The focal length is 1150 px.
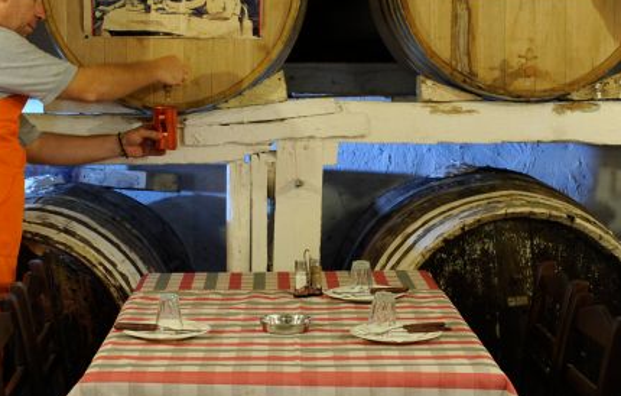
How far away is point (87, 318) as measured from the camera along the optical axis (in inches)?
134

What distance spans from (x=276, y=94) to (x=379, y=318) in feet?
3.70

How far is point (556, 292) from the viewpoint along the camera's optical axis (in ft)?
9.65

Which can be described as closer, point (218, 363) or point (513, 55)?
point (218, 363)

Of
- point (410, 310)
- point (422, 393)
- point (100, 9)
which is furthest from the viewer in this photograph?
point (100, 9)

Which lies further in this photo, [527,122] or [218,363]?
[527,122]

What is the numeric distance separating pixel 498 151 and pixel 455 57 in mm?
1389

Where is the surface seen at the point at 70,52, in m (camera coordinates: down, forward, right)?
(-0.43, 3.32, -0.70)

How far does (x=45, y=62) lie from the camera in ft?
9.88

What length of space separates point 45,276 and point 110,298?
0.37m

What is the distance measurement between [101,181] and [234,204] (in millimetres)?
1154

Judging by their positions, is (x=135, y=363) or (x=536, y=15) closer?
(x=135, y=363)

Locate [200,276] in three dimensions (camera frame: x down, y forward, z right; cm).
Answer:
(22, 321, -31)

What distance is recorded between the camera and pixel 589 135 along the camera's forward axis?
3.53 m

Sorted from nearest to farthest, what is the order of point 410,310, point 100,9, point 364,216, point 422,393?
1. point 422,393
2. point 410,310
3. point 100,9
4. point 364,216

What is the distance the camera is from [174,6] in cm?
331

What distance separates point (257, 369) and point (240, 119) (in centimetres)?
138

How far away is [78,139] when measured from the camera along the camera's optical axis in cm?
337

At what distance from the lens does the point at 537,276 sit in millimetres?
3059

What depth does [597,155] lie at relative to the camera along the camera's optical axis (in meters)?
4.68

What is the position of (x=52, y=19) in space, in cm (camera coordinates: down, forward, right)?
(-52, 331, -75)

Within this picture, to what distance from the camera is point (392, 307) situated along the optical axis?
2576 mm

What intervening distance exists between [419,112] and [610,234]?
665 mm
